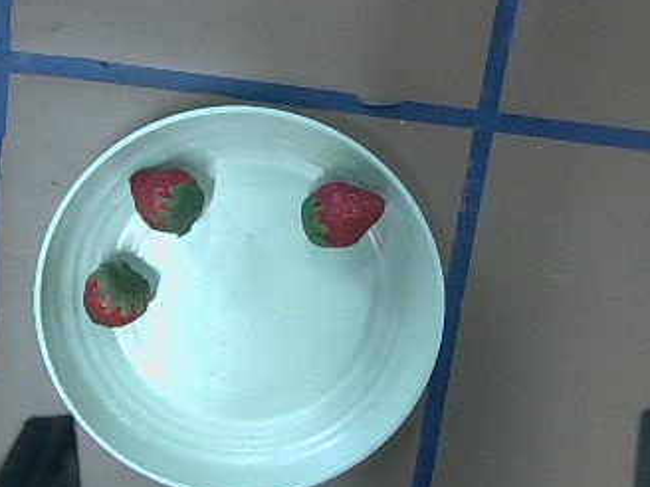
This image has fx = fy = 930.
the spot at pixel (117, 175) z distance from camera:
43.5 cm
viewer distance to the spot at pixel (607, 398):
49.0 cm
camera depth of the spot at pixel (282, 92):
44.7 cm
